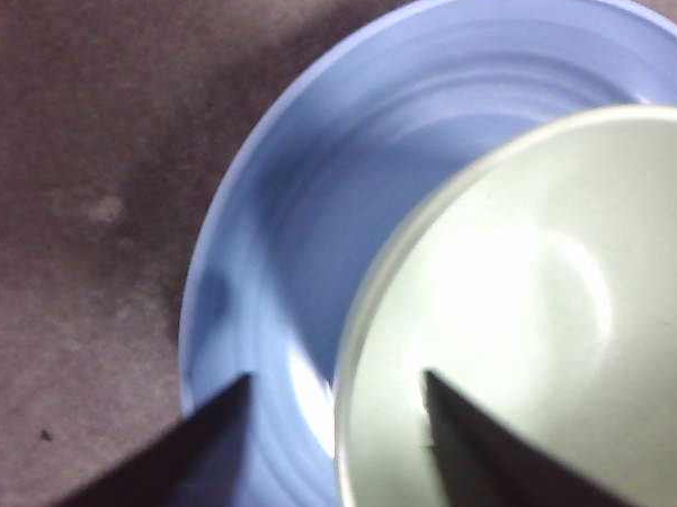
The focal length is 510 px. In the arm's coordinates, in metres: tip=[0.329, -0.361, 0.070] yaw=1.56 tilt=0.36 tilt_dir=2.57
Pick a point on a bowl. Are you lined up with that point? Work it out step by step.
Bowl: pixel (534, 330)
Spot straight below the gripper: (343, 385)
Error right in the picture ≈ 0.070 m
Error up in the picture ≈ 0.005 m
Picture right, in the arm's axes = (cos(yaw), sin(yaw)) = (cos(1.56), sin(1.56)) = (0.011, 1.000)
Picture up, in the arm's axes = (-sin(yaw), cos(yaw)) = (-1.000, 0.011)
Move = error right × picture right + error up × picture up = 0.070 × (0.011, 1.000) + 0.005 × (-1.000, 0.011) = (-0.004, 0.070) m
Target = tip + move = (0.329, -0.361) + (-0.004, 0.070) = (0.325, -0.291) m
Distance to move = √((-0.004)² + 0.070²) = 0.070 m
Lined up (within 0.02 m)? 0.070 ≥ 0.02, so no
